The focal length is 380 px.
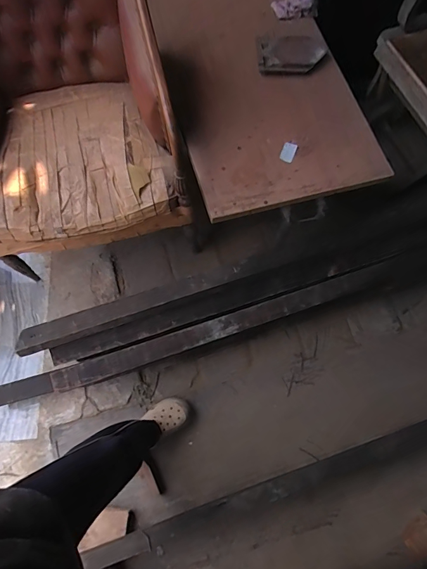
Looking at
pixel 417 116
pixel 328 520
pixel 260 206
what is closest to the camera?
pixel 260 206

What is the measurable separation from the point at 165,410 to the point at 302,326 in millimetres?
610

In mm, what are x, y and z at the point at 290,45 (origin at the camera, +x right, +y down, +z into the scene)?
(268, -833, 1318)

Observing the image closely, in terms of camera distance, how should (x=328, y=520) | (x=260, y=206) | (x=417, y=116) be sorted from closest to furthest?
(x=260, y=206), (x=328, y=520), (x=417, y=116)

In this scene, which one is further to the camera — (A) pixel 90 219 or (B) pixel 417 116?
(B) pixel 417 116

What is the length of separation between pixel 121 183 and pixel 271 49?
2.372 ft

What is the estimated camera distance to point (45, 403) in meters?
1.366

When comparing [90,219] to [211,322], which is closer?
[90,219]

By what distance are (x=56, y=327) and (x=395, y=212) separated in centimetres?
120.2

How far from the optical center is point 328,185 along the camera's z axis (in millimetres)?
1176

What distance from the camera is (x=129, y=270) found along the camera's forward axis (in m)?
1.607

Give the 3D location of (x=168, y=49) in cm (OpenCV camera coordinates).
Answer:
(-15.3, -80.5, 129.8)

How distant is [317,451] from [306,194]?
0.864m

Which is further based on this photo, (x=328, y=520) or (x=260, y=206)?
(x=328, y=520)

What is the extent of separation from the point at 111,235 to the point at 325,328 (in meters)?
0.879

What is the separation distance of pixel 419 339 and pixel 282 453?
721 mm

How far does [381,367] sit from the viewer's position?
57.43 inches

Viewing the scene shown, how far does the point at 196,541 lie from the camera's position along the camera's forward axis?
120.8 cm

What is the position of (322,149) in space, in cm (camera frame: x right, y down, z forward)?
(35.6, -44.1, 123.3)

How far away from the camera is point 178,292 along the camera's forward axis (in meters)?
1.248

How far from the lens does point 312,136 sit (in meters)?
1.245

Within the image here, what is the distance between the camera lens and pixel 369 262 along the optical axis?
1.354 m

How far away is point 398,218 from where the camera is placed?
4.376ft
